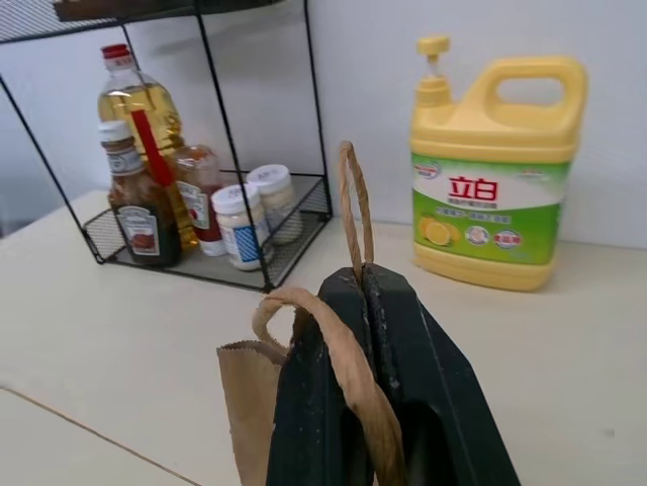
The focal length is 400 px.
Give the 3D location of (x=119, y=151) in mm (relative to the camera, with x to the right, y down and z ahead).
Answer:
(-251, -115, 505)

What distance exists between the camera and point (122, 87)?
516 mm

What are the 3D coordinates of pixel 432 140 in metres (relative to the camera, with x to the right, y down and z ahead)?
(0.115, -0.102, 0.402)

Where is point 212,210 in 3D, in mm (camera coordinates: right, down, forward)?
(-142, -43, 542)

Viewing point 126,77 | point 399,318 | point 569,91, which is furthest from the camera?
point 126,77

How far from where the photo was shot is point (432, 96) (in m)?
0.397

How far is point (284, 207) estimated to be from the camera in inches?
21.42

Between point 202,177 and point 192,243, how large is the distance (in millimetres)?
119

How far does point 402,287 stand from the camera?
0.261 ft

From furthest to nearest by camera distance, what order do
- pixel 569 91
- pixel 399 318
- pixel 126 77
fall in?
1. pixel 126 77
2. pixel 569 91
3. pixel 399 318

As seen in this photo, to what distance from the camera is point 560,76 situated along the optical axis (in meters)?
0.334

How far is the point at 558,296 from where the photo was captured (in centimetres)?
43.5

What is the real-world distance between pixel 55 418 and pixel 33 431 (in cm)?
1.8

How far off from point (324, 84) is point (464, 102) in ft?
0.701

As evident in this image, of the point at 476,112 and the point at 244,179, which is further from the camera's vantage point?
the point at 244,179

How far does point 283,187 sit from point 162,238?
182mm

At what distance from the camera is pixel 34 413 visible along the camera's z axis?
389mm

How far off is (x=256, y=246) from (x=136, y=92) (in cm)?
25.9

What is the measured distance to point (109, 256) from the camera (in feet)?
2.036

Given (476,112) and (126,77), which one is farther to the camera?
(126,77)

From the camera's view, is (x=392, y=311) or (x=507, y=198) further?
(x=507, y=198)

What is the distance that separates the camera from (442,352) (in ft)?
0.214

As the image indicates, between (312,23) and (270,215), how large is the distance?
244 millimetres
